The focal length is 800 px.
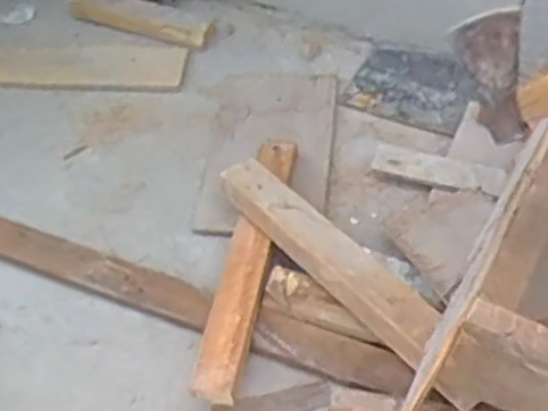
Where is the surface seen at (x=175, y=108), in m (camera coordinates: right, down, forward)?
(-0.182, -0.179, 1.477)

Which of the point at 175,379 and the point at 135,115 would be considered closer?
the point at 175,379

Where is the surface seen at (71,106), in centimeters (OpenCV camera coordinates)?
(-39.1, -19.1, 153.8)

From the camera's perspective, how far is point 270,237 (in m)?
1.135

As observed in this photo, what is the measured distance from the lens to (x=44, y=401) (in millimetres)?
1125

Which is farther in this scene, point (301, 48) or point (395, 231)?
point (301, 48)

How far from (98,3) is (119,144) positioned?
1.252ft

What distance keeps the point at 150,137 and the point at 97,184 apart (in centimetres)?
13.5

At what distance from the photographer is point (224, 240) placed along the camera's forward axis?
124.6 centimetres

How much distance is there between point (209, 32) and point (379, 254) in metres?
0.614

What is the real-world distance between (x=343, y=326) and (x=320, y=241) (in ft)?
0.398

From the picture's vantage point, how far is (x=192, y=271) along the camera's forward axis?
1.213 m

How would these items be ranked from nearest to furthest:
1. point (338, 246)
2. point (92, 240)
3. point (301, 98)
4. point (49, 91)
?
point (338, 246)
point (92, 240)
point (301, 98)
point (49, 91)

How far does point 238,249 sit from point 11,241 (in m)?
0.395

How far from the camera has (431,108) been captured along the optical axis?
1351 mm

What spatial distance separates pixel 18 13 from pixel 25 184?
19.12 inches

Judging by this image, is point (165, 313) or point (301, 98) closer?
point (165, 313)

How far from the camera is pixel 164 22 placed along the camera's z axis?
1587mm

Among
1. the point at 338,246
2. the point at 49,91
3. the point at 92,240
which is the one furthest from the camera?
the point at 49,91

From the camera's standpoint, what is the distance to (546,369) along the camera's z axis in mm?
657

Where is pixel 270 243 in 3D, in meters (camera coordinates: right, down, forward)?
(-0.006, 0.054, 1.134)

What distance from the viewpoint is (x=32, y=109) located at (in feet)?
5.043

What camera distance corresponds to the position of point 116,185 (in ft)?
4.503
